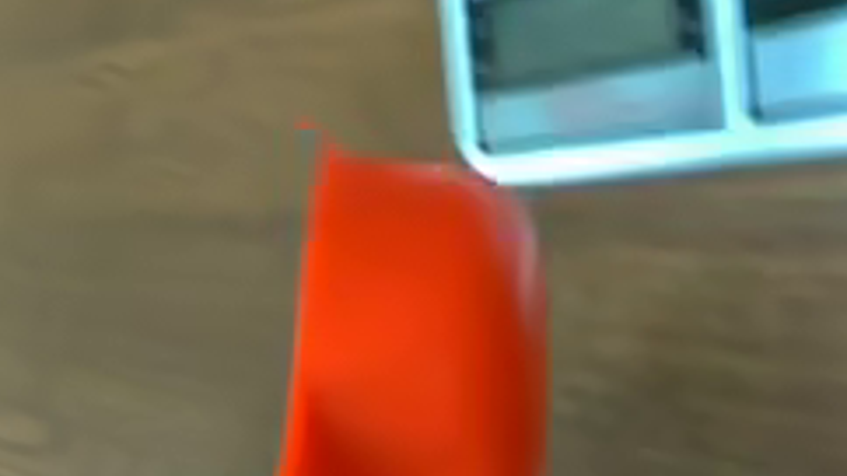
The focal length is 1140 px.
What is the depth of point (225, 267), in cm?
39.2
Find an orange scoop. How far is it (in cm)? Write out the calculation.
Location: (418, 379)
Edge pixels: (295, 380), (545, 412)
Apparent size = √((545 - 295)² + (412 - 380)²) = 252 px
Physical size ≈ 3.0 cm
Depth = focal length · physical size / apparent size = 1140 · 3.0 / 252 = 13.6 cm
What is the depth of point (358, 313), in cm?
13.0
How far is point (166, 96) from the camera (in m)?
0.43
